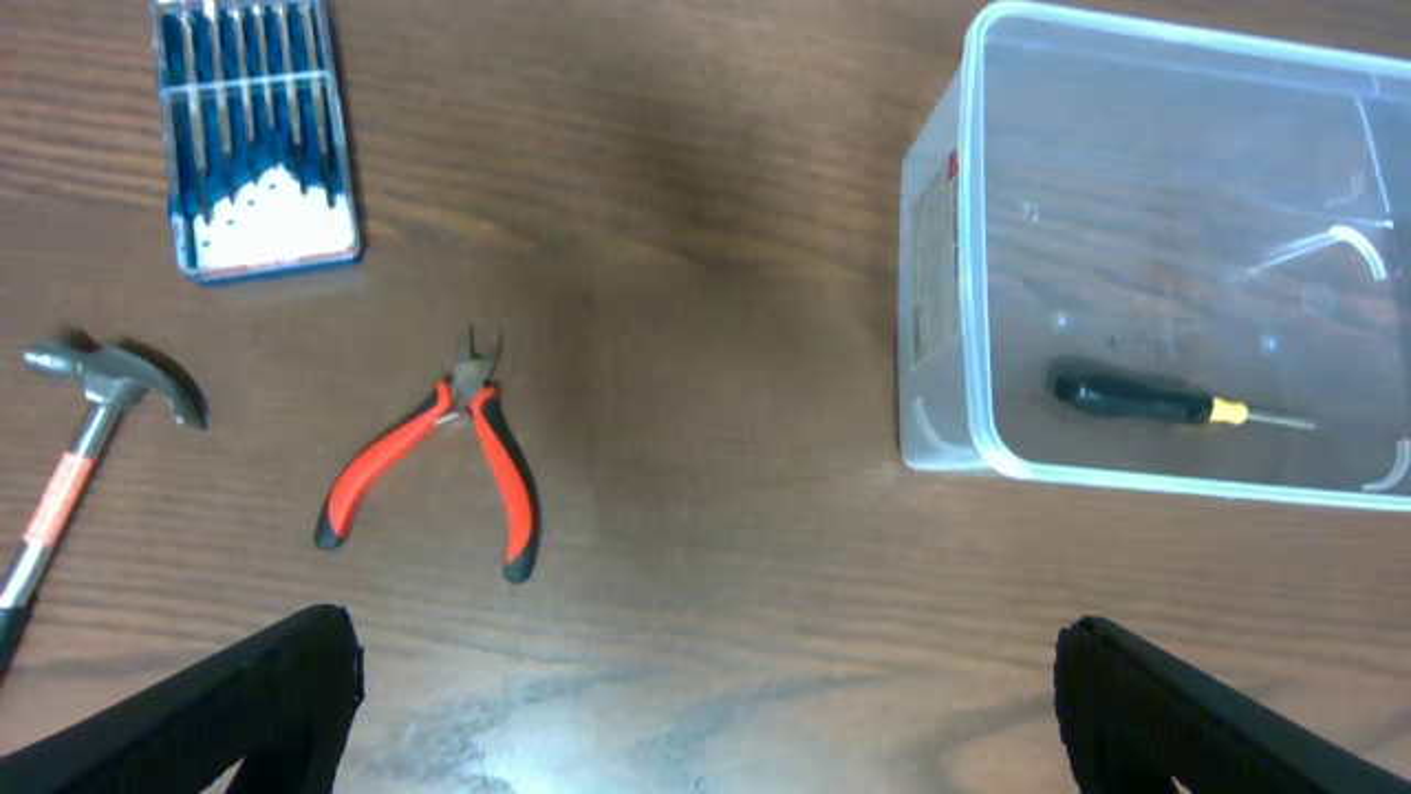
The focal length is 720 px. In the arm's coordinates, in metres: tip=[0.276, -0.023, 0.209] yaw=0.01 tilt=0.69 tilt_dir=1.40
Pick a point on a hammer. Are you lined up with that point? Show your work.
Hammer: pixel (115, 373)
Spot straight below the gripper: (631, 588)
Gap right in the image ≈ -0.209 m
Gap up in the image ≈ 0.082 m
Image right, in the arm's axes = (cos(yaw), sin(yaw)) = (cos(0.01), sin(0.01)) = (1.000, 0.010)
Image up, in the arm's axes = (-sin(yaw), cos(yaw)) = (-0.010, 1.000)
Move = gap right · image right + gap up · image up = -0.209 · (1.000, 0.010) + 0.082 · (-0.010, 1.000) = (-0.210, 0.080) m
Target = tip + move = (0.276, -0.023) + (-0.210, 0.080) = (0.066, 0.057) m
Length of the move = √((-0.210)² + 0.080²) = 0.225 m
Lined up (within 0.02 m)? 0.225 ≥ 0.02, so no
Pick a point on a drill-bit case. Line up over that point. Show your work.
Drill-bit case: pixel (261, 210)
Spot straight below the gripper: (631, 588)
Gap right in the image ≈ -0.167 m
Gap up in the image ≈ 0.160 m
Image right, in the arm's axes = (cos(yaw), sin(yaw)) = (cos(0.01), sin(0.01)) = (1.000, 0.010)
Image up, in the arm's axes = (-sin(yaw), cos(yaw)) = (-0.010, 1.000)
Move = gap right · image right + gap up · image up = -0.167 · (1.000, 0.010) + 0.160 · (-0.010, 1.000) = (-0.169, 0.158) m
Target = tip + move = (0.276, -0.023) + (-0.169, 0.158) = (0.107, 0.135) m
Length of the move = √((-0.169)² + 0.158²) = 0.231 m
Already lined up (within 0.02 m)? 0.231 ≥ 0.02, so no
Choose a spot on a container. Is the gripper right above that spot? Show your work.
Container: pixel (1158, 166)
Spot straight below the gripper: (631, 588)
Gap right in the image ≈ 0.258 m
Gap up in the image ≈ 0.208 m
Image right, in the arm's axes = (cos(yaw), sin(yaw)) = (cos(0.01), sin(0.01)) = (1.000, 0.010)
Image up, in the arm's axes = (-sin(yaw), cos(yaw)) = (-0.010, 1.000)
Move = gap right · image right + gap up · image up = 0.258 · (1.000, 0.010) + 0.208 · (-0.010, 1.000) = (0.256, 0.211) m
Target = tip + move = (0.276, -0.023) + (0.256, 0.211) = (0.532, 0.188) m
Length of the move = √(0.256² + 0.211²) = 0.332 m
Lined up (within 0.02 m)? 0.332 ≥ 0.02, so no
